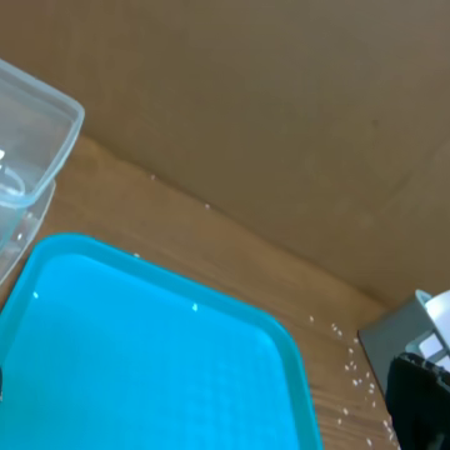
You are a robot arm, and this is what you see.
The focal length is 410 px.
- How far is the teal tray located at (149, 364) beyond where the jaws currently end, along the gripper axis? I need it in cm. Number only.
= 19.1
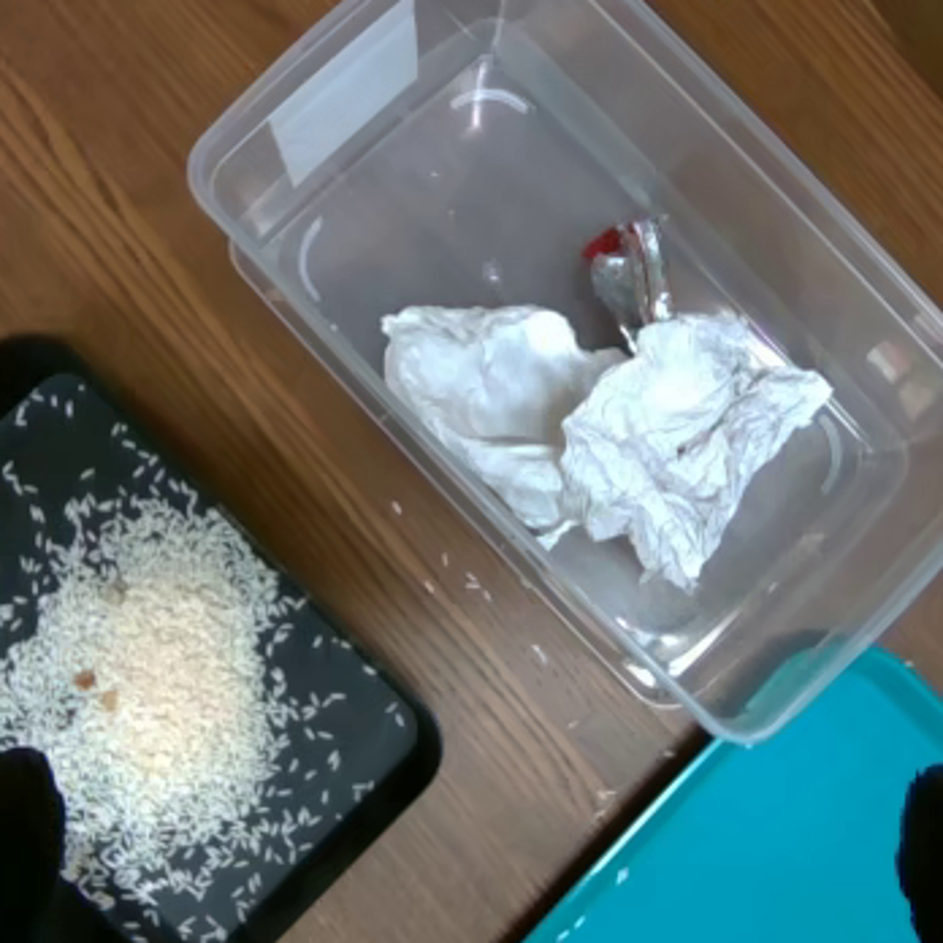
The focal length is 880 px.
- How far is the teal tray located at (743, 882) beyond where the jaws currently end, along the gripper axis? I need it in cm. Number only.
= 23.0
